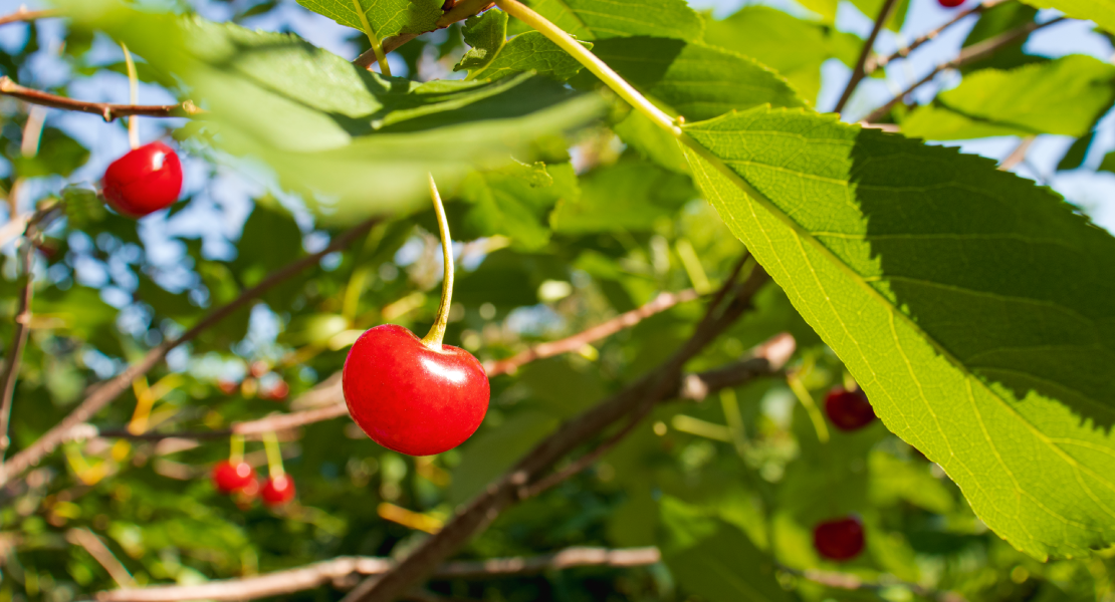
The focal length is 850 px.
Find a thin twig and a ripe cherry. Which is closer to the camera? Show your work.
Thin twig: at (381, 565), depth ≈ 27.5 cm
Ripe cherry: at (417, 379), depth ≈ 13.4 cm
Comparison: 13.4 < 27.5
Closer: ripe cherry
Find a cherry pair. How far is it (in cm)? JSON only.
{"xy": [250, 484], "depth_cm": 40.9}
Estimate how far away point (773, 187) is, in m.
0.137
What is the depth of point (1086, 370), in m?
0.131
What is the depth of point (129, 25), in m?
0.087
